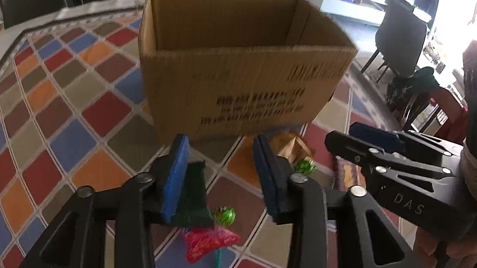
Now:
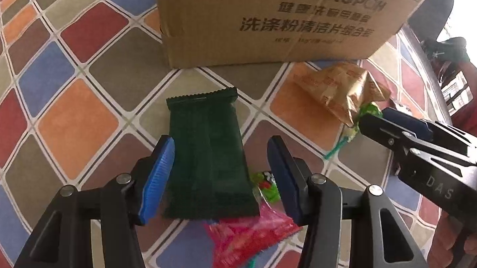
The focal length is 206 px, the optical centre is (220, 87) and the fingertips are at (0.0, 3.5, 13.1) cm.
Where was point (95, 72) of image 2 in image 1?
[111, 145]
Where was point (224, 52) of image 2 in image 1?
[196, 134]
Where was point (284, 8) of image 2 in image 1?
[224, 111]
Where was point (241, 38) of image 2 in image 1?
[204, 127]
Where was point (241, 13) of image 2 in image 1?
[199, 115]
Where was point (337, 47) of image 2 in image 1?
[277, 121]
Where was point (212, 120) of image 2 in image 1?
[188, 178]
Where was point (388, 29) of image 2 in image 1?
[317, 101]
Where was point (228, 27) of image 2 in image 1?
[193, 123]
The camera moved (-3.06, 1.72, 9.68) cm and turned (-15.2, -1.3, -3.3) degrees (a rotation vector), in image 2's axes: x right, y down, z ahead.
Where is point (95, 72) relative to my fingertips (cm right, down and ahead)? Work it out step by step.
Same point in image 1: (111, 145)
Lens distortion: too large to triangulate
Estimated depth ≈ 16.3 cm
Right of the camera ≈ -11.5 cm
Down from the camera ≈ -1.4 cm
Offset = (right, down, depth) - fingertips = (-11.5, -1.4, 16.3) - (0.0, 3.5, 13.1) = (-11.5, -4.9, 3.2) cm
Would closing now pinch that exact spot? no
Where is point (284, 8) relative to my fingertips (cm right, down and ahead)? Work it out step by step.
Same point in image 1: (224, 111)
Lens distortion: too large to triangulate
Estimated depth ≈ 11.9 cm
Right of the camera ≈ 4.0 cm
Down from the camera ≈ -5.0 cm
Offset = (right, down, depth) - fingertips = (4.0, -5.0, 11.9) - (0.0, 3.5, 13.1) = (4.0, -8.5, -1.2) cm
Would closing now pinch that exact spot? no
